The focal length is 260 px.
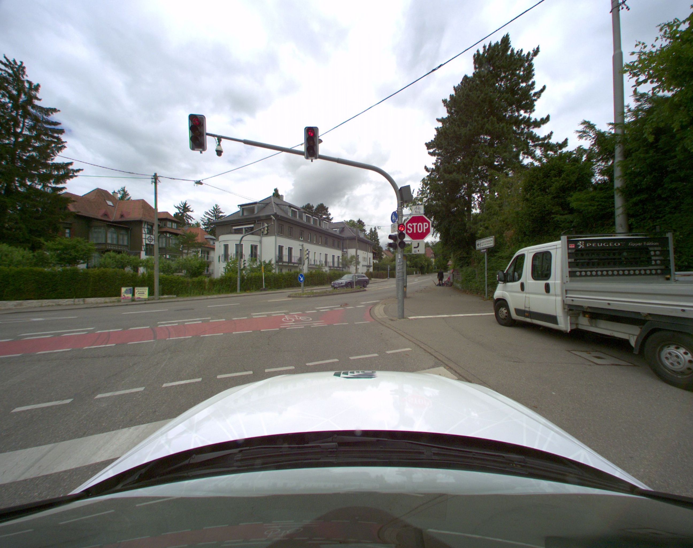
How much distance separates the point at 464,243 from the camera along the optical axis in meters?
19.1

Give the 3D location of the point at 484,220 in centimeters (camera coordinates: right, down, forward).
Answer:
(792, -308, 1544)

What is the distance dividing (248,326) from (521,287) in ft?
24.5

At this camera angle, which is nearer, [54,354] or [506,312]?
[54,354]

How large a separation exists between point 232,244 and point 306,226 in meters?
11.9

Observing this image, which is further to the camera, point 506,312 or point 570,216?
point 570,216

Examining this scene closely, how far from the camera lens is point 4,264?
2134cm

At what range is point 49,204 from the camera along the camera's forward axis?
92.8ft

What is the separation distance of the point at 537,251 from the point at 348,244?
179 ft

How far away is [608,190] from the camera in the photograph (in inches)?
291

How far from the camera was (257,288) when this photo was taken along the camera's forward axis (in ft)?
89.6

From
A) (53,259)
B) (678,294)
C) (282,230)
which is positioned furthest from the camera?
(282,230)

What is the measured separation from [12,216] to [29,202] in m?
2.01

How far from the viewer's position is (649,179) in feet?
20.1

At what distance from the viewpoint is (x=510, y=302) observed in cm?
694

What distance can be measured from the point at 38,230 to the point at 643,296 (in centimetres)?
4551

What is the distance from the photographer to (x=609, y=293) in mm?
4147

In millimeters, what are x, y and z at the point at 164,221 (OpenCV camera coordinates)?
(-32443, -8781, 45115)

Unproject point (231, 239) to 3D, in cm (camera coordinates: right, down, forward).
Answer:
(-1621, -444, 3506)

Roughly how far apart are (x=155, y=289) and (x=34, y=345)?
660 inches

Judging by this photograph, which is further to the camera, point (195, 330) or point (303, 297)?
point (303, 297)

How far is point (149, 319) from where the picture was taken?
9429 mm

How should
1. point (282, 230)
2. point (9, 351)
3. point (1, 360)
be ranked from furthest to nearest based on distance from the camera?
1. point (282, 230)
2. point (9, 351)
3. point (1, 360)
